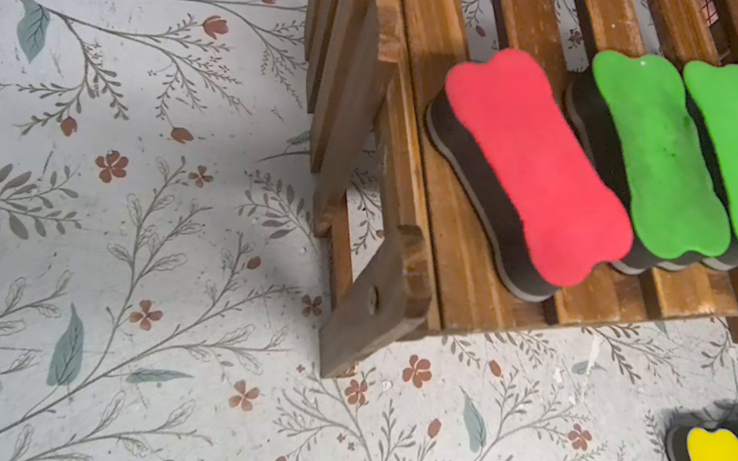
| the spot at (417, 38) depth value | 17.0 centimeters. |
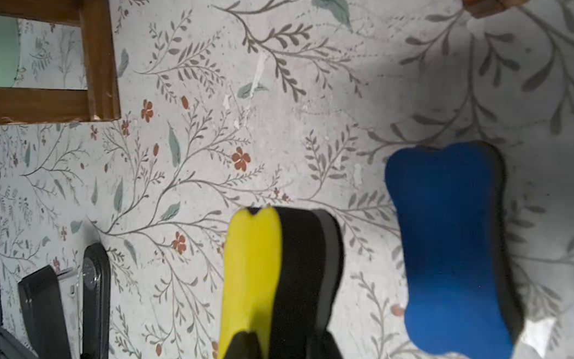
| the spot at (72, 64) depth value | 35.4 centimeters. |
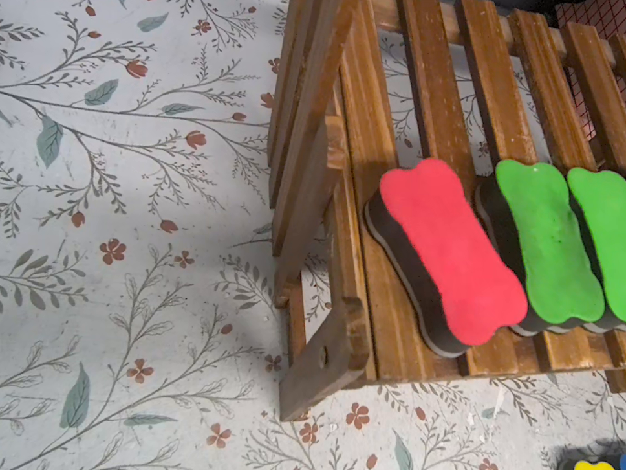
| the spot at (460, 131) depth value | 21.1 centimeters. |
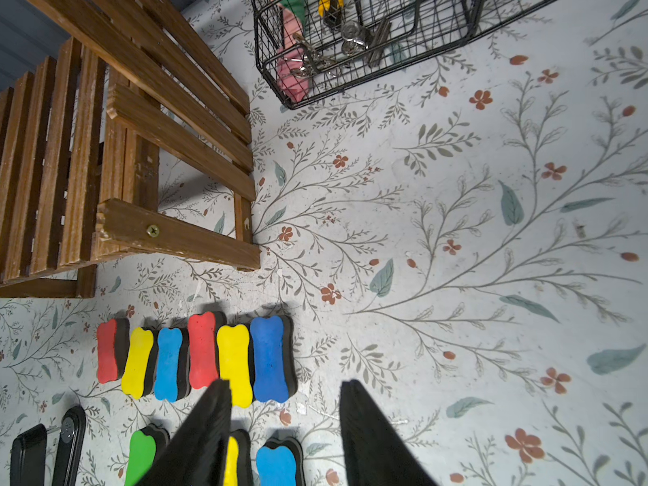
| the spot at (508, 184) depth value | 24.1 centimeters. |
